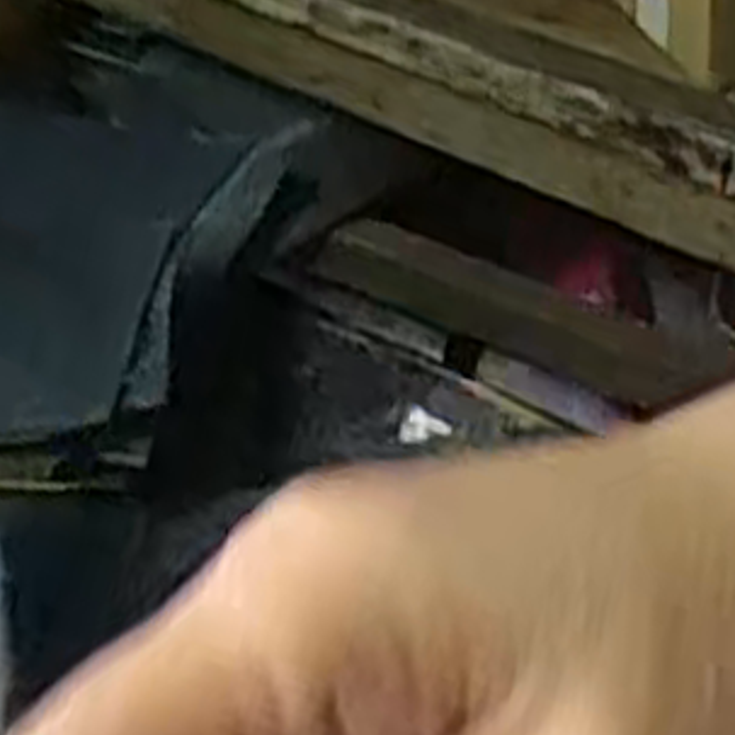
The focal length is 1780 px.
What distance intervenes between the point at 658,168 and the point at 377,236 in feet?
1.244

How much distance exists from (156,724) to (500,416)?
0.939ft

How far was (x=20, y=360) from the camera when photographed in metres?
0.420

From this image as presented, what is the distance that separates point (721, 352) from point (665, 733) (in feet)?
3.459

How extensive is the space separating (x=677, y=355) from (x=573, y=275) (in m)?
0.126

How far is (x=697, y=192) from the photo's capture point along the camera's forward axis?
3.424ft

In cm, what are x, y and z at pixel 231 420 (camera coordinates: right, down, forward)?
(-3.3, 1.3, 43.7)

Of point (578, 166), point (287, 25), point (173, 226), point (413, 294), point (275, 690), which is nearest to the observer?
point (275, 690)

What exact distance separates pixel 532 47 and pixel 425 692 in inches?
37.05

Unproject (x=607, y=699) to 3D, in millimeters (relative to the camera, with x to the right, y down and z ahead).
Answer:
(26, 36, 191)

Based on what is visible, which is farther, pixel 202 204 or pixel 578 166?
pixel 578 166

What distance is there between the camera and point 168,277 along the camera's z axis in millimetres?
456

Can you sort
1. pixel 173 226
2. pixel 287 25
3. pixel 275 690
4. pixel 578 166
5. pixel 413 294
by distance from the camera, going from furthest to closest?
1. pixel 413 294
2. pixel 287 25
3. pixel 578 166
4. pixel 173 226
5. pixel 275 690

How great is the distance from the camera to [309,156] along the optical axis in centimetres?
137.2

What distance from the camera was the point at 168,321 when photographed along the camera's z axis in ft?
1.449

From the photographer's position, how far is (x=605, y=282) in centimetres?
132.1

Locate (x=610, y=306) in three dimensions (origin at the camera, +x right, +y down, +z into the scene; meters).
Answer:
(0.182, -0.046, 1.332)

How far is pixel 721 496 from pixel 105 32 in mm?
1244

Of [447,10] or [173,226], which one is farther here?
[447,10]

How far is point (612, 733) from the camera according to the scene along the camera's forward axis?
191mm

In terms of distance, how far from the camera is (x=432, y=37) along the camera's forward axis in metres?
1.149

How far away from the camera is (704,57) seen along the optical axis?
1.024 metres

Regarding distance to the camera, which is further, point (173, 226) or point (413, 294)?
point (413, 294)
